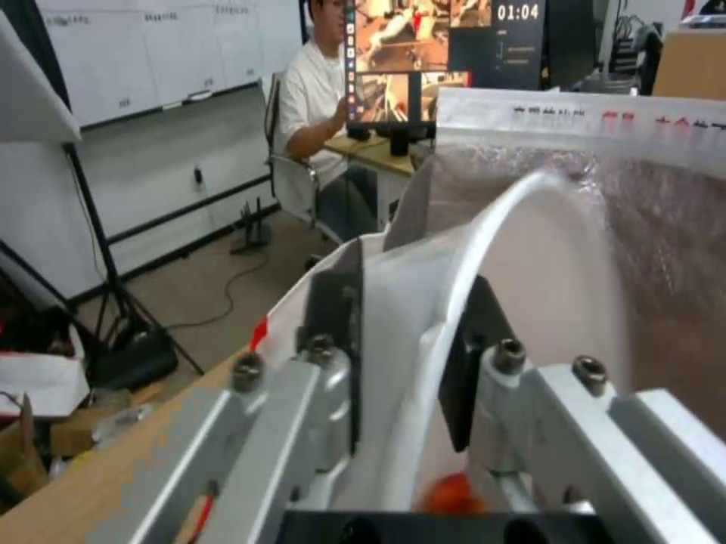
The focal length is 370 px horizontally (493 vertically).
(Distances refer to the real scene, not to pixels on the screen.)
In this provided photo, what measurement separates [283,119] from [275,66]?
117.5 centimetres

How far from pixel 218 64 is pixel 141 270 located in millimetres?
1185

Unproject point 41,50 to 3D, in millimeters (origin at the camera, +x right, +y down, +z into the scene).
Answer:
(-979, -514, 1121)

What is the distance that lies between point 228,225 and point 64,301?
110.8cm

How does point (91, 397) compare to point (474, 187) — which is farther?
point (91, 397)

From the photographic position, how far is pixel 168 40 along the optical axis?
2.158m

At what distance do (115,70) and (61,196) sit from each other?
695 mm

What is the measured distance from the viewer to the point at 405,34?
111.1 cm

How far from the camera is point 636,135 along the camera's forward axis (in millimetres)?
248

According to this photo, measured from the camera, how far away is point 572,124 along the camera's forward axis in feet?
0.866

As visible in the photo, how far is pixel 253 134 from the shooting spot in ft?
9.502

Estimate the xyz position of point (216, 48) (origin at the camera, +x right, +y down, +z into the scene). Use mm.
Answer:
(-932, -1089, 2362)

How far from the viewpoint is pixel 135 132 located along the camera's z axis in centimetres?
232.8

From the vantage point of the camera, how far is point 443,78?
112.1cm

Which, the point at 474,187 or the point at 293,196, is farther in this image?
the point at 293,196

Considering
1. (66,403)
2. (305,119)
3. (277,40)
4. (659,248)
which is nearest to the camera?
(659,248)

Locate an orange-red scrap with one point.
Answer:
[450,494]

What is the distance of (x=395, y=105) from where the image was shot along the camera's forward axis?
1.147m
